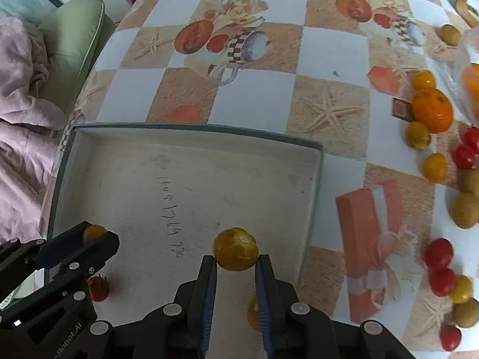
Q: In this picture, how far from the camera is the yellow fruit at (234, 249)?
A: 11.3 cm
Q: Can you measure the yellow fruit at (234, 249) to the small red tomato at (438, 254)?
A: 14.0 cm
Q: How wide is the yellow fruit at (234, 249) from the gripper's point of view?
A: 2.2 cm
